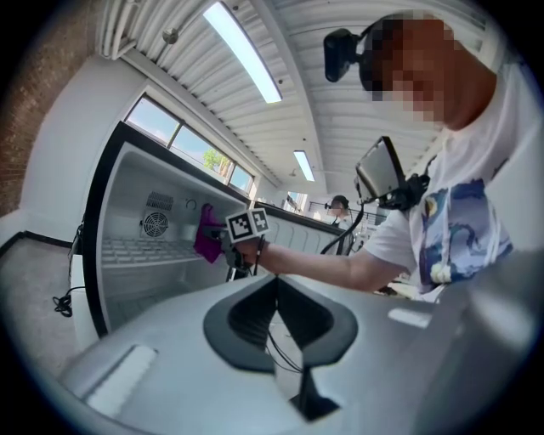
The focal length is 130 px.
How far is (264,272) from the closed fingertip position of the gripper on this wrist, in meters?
0.334

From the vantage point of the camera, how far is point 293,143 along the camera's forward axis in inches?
91.26

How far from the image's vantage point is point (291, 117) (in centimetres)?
168.3

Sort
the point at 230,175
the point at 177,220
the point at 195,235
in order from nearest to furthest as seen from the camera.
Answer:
the point at 177,220
the point at 195,235
the point at 230,175

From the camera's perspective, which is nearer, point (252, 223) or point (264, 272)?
point (252, 223)

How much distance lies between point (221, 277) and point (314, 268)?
1.047 feet

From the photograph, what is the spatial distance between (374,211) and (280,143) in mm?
3315

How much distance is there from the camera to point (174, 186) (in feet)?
1.106

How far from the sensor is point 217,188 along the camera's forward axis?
0.275m

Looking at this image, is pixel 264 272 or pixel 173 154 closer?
pixel 173 154

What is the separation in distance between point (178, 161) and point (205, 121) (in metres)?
2.637

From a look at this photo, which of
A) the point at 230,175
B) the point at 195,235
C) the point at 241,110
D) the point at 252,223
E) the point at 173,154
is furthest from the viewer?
the point at 230,175

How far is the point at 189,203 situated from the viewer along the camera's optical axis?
410 millimetres

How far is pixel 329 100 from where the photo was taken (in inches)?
46.97

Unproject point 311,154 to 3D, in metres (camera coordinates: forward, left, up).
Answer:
(2.495, -0.778, 1.263)

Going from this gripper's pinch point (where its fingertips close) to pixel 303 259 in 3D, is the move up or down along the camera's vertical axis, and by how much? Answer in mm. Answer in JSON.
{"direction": "down", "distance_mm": 53}

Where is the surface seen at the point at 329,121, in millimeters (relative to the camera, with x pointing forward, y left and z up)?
(1520, -788, 1341)

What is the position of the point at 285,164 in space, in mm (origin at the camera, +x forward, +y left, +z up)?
(3269, -282, 1325)

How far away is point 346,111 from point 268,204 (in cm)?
180.8

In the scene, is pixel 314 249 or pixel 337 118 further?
pixel 337 118

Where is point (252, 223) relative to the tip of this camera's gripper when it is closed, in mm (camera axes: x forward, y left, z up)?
(171, 56, 31)

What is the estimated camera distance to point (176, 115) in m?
1.608

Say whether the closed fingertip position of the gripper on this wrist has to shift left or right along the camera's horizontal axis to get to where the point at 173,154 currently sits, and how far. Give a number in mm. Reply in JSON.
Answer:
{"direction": "left", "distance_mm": 167}

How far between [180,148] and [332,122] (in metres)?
2.643

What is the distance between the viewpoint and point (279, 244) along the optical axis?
43.0cm

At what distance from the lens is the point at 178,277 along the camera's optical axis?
1.354 feet

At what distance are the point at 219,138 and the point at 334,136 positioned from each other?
2.208 metres
